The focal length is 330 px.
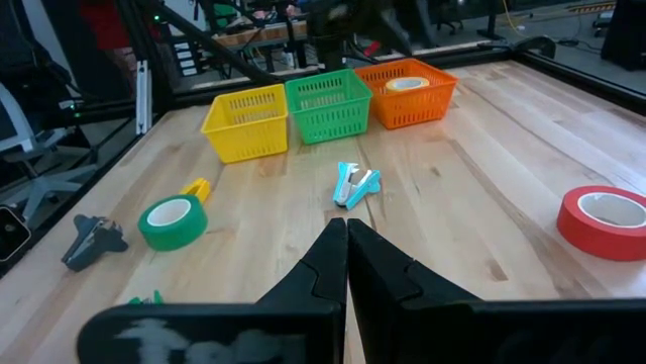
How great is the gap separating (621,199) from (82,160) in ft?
10.852

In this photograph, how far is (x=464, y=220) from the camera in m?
0.291

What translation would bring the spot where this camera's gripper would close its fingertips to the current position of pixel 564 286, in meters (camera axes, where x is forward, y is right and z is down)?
(0.115, 0.157, 0.055)

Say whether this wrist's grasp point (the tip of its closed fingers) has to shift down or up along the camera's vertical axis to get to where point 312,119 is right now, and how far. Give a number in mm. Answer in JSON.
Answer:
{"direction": "up", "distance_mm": 97}

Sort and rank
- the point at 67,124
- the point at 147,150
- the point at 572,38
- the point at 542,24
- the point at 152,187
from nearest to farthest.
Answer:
the point at 152,187
the point at 147,150
the point at 67,124
the point at 572,38
the point at 542,24

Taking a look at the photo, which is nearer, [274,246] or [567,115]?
[274,246]

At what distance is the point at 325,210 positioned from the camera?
331mm

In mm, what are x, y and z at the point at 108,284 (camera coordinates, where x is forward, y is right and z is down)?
(285, -186, 92)

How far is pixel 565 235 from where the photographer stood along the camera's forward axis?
257 millimetres

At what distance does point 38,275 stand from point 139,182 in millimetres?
157

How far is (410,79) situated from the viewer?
1.565ft

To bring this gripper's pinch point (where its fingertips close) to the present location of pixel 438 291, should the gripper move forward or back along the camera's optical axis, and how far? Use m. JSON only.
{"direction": "back", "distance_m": 0.047}

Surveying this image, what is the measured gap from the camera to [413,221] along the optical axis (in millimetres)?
300

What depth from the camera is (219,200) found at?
0.374 meters

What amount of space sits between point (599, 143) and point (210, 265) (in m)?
0.430

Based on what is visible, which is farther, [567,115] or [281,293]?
[567,115]

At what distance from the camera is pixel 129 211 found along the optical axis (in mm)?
379

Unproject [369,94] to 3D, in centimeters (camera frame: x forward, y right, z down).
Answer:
(43.3, 6.4, -11.2)

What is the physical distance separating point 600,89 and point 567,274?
37.3 cm

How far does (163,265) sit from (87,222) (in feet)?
0.327

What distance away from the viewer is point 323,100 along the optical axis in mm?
558

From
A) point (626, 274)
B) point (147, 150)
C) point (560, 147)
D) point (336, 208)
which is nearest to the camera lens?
point (626, 274)

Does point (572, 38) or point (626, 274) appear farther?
point (572, 38)

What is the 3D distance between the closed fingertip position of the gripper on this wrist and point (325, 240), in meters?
0.024

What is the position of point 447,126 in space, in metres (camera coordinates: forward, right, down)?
(0.446, 0.171, -0.072)

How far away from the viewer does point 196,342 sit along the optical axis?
1.34 inches

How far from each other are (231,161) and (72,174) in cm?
232.6
